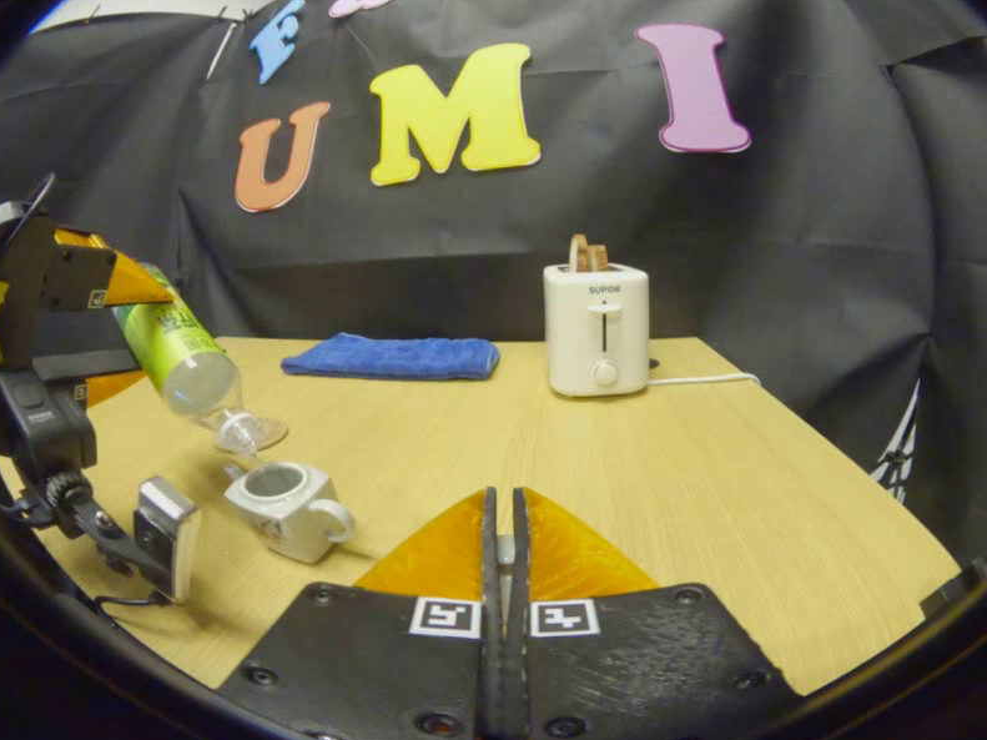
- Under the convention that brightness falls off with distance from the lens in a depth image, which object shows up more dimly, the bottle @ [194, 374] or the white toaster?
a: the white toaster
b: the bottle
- a
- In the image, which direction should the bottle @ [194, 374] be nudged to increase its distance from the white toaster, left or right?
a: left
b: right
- a
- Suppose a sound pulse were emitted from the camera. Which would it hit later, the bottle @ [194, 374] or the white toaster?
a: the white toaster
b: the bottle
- a
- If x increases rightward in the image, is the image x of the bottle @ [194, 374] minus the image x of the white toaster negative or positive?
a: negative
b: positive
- a
